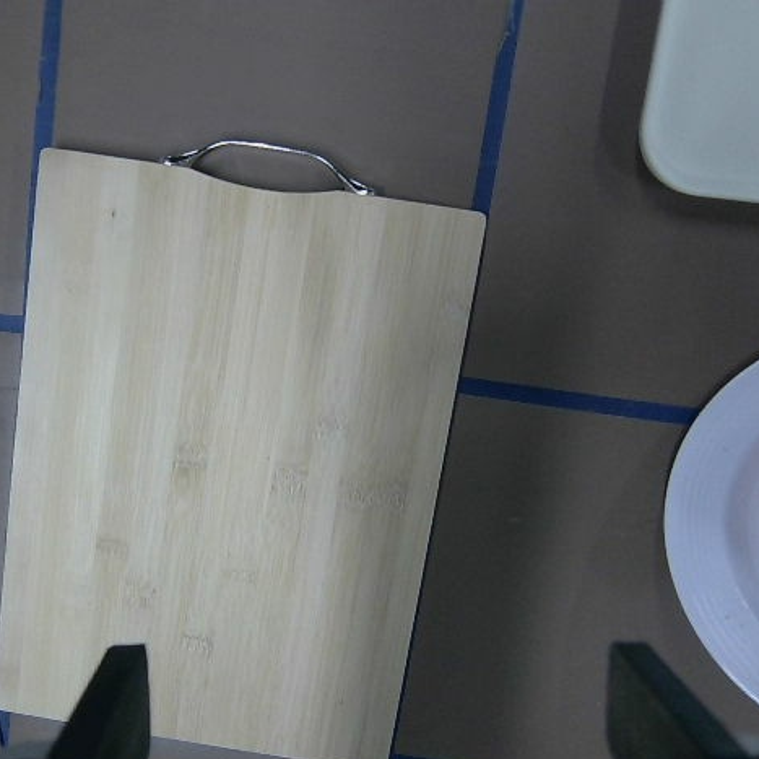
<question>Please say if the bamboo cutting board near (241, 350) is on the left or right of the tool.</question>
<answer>left</answer>
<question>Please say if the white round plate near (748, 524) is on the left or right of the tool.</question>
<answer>right</answer>
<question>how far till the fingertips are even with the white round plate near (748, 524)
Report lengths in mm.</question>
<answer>251</answer>
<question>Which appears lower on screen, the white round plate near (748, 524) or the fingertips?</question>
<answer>the fingertips</answer>
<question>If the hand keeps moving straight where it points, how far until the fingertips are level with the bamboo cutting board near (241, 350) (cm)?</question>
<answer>25.8</answer>
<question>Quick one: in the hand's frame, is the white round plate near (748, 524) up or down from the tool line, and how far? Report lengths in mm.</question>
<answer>42 down</answer>
